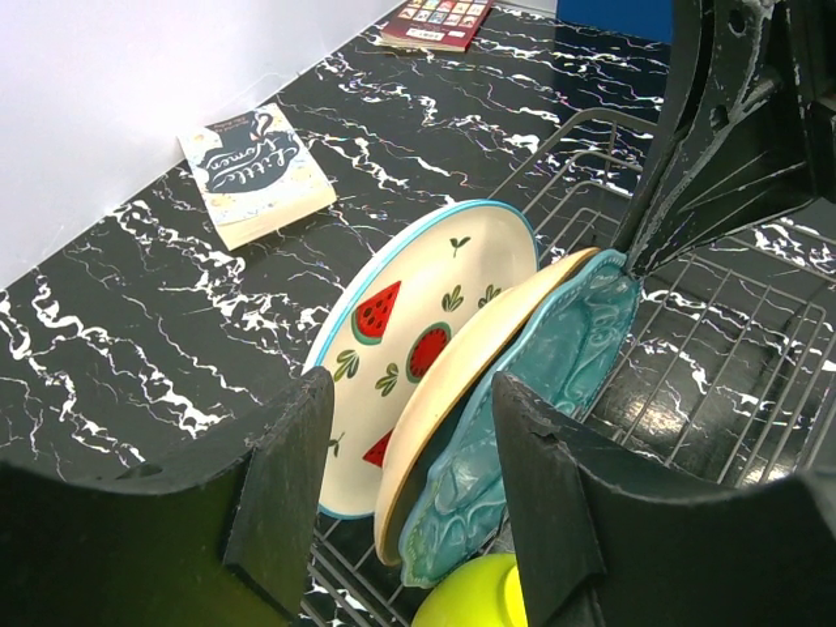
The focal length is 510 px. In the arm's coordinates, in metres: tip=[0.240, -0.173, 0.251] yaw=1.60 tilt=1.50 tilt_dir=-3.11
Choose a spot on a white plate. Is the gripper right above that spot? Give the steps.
White plate: at (468, 251)
Where the gripper would land: (438, 467)
Gap right in the picture ≈ 0.018 m
Gap up in the picture ≈ 0.127 m
Picture right, in the arm's axes = (cos(yaw), sin(yaw)) = (cos(1.60), sin(1.60)) = (-0.029, 1.000)
Picture up, in the arm's axes = (-sin(yaw), cos(yaw)) = (-1.000, -0.029)
Move = gap right · picture right + gap up · picture up = 0.018 · (-0.029, 1.000) + 0.127 · (-1.000, -0.029) = (-0.128, 0.014) m
Target = tip + move = (0.240, -0.173) + (-0.128, 0.014) = (0.112, -0.159) m
Length of the move = √((-0.128)² + 0.014²) = 0.129 m
Lined up (within 0.02 m)? 0.129 ≥ 0.02, so no
